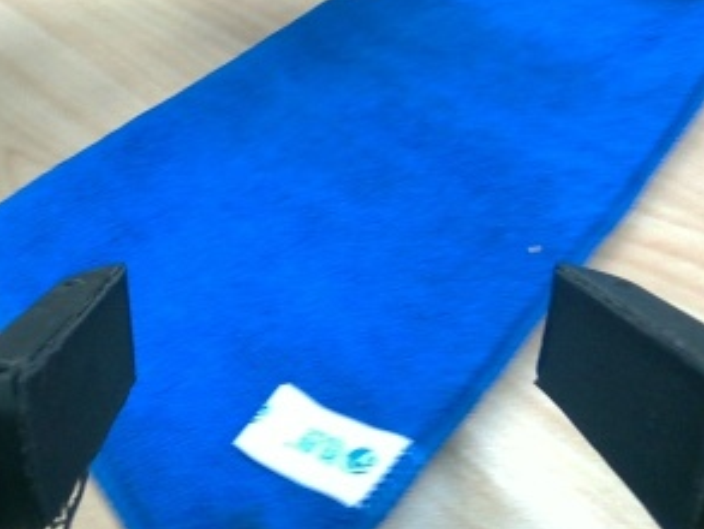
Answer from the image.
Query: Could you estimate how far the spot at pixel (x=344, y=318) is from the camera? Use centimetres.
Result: Close to 15.2 centimetres.
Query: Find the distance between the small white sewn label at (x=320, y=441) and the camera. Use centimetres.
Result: Somewhere near 13.3 centimetres.
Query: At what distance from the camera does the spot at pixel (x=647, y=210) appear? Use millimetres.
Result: It's roughly 182 millimetres from the lens.
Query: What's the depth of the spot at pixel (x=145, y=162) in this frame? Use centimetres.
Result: I'd estimate 18.6 centimetres.
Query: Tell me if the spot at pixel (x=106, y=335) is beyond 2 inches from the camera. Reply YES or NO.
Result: YES
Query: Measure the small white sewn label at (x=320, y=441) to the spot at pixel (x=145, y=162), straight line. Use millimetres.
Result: About 120 millimetres.
